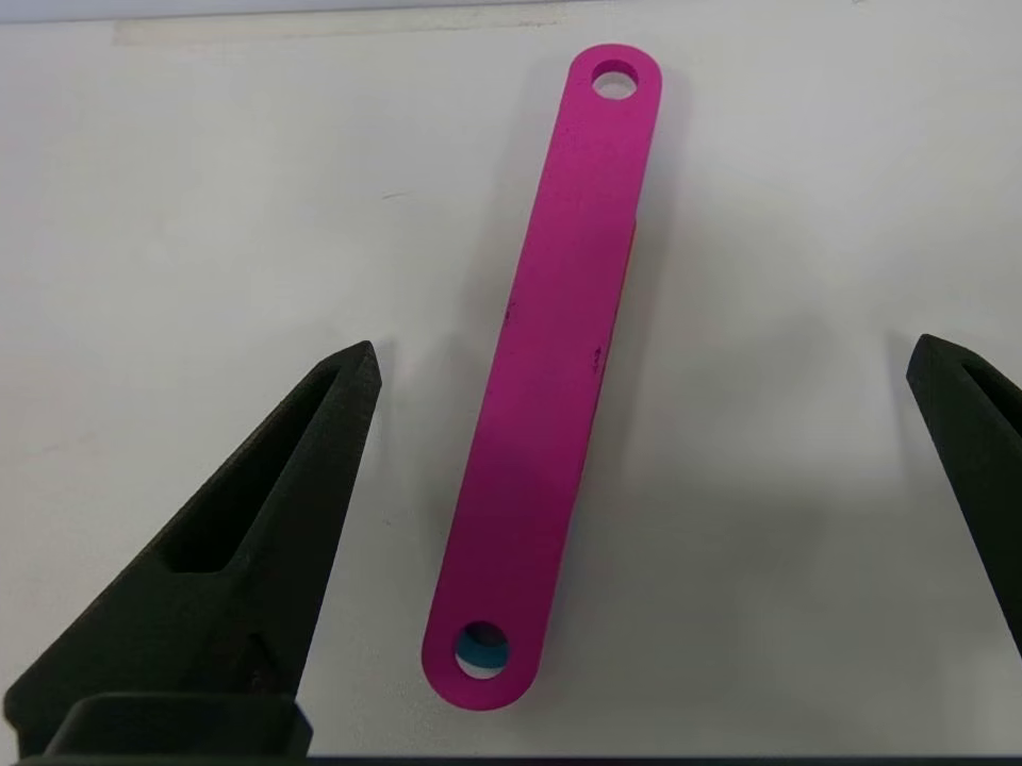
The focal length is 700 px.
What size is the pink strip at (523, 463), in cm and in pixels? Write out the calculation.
Physical size ~ 13.3 cm
Edge pixels: (469, 707), (617, 45)
Size in the image = sqrt((617 - 469)**2 + (707 - 45)**2) = 678 px
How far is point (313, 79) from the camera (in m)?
0.167
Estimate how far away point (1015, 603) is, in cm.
9.5
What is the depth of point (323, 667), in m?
0.128
